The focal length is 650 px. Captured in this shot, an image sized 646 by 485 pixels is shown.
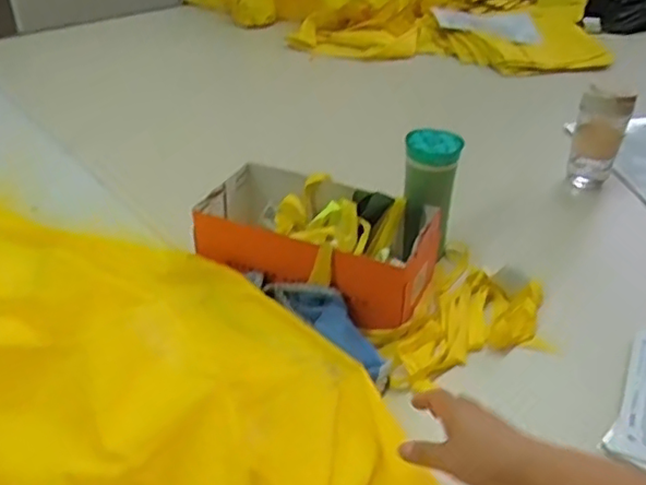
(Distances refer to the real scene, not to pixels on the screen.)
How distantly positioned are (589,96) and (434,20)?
32.94 inches

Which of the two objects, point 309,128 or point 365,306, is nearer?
point 365,306

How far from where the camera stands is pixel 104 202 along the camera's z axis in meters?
1.117

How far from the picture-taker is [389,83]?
171.7 cm

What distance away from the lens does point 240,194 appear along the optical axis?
1.006 metres

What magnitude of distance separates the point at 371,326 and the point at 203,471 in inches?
13.65

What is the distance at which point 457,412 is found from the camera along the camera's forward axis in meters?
0.529

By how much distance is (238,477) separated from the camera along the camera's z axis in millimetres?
531

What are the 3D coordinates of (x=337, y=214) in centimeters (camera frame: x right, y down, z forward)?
(2.0, -3.8, 89.0)

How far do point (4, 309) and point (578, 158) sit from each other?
0.964 meters

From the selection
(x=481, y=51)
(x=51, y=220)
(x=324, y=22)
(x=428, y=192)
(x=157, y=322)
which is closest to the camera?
(x=157, y=322)

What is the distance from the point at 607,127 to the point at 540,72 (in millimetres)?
513

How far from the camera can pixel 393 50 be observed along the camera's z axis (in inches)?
65.86

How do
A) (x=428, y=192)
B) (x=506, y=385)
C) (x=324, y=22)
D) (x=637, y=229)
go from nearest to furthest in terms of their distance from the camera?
(x=506, y=385)
(x=428, y=192)
(x=637, y=229)
(x=324, y=22)

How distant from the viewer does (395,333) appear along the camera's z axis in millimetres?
810

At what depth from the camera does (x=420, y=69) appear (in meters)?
1.687

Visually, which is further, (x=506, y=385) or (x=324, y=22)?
(x=324, y=22)

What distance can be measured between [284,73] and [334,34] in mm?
173

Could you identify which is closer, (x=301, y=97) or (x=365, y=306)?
(x=365, y=306)

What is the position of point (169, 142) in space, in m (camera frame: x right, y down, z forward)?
(-0.460, -0.299, 1.945)

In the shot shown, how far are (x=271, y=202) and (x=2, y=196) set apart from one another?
500mm

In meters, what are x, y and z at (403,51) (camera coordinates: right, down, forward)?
(0.207, -0.491, 1.669)

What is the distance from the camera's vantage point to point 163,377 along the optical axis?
0.592 metres
